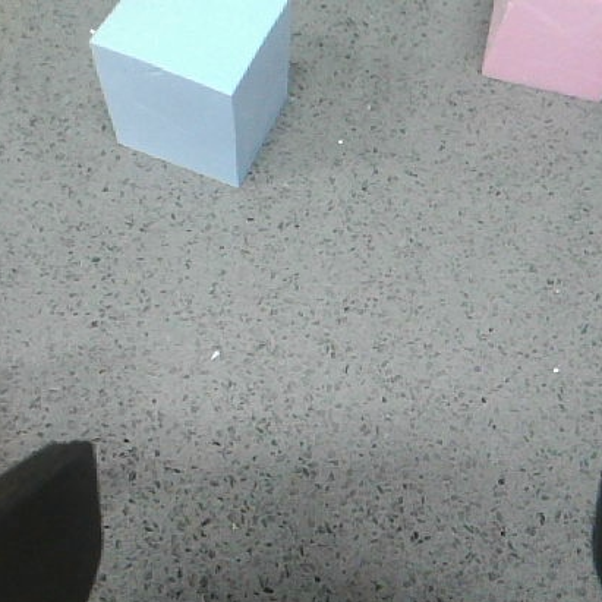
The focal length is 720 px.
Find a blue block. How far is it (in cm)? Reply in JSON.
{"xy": [192, 72], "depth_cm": 27.5}
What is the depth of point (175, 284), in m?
0.303
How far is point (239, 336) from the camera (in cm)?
29.6
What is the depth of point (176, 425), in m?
0.278
